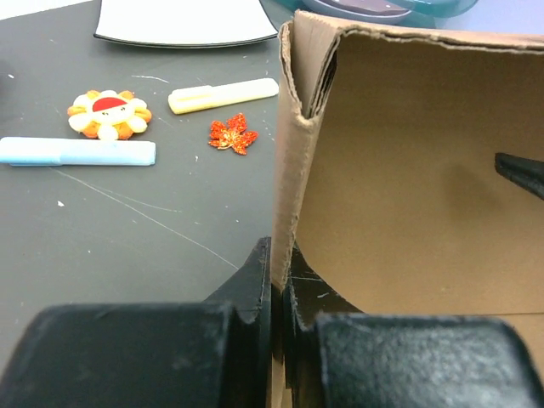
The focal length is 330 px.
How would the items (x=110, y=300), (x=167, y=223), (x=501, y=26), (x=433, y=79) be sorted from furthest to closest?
1. (x=501, y=26)
2. (x=167, y=223)
3. (x=110, y=300)
4. (x=433, y=79)

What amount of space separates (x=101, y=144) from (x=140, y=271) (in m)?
0.12

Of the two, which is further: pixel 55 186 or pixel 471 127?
pixel 55 186

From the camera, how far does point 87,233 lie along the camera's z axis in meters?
0.24

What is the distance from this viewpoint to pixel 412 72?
0.439ft

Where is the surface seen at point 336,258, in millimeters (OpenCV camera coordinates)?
(33, 30, 181)

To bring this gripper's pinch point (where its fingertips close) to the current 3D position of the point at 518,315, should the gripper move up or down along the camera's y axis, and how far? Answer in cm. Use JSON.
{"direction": "down", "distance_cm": 5.1}

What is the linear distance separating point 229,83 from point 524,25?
461 mm

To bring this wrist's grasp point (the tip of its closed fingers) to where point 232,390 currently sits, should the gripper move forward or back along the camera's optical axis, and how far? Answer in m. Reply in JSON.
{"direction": "back", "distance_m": 0.107}

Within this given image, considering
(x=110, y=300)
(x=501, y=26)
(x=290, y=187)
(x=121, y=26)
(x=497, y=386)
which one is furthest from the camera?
(x=501, y=26)

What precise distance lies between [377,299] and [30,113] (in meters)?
0.34

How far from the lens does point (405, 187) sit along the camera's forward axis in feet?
0.55

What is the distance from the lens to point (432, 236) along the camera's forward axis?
181mm

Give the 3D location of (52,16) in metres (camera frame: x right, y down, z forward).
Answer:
(-0.284, -0.238, 0.416)

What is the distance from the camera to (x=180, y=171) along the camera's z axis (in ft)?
0.94

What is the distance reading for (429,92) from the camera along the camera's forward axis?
0.459ft

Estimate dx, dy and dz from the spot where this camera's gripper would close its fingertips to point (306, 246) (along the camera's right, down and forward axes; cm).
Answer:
(1.5, 0.3, 2.7)

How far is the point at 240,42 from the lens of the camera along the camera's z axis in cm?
40.2

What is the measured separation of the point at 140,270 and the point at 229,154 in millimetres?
131

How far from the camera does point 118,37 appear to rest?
367 mm

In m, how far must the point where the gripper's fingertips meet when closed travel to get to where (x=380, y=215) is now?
0.06

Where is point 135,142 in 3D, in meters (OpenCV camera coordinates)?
(-0.121, -0.053, 0.283)

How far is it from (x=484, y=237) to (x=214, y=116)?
0.26m

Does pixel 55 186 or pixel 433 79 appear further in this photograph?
pixel 55 186

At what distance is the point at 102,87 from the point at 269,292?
0.34 metres

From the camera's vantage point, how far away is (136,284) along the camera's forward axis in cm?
22.3

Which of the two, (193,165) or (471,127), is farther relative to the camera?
(193,165)
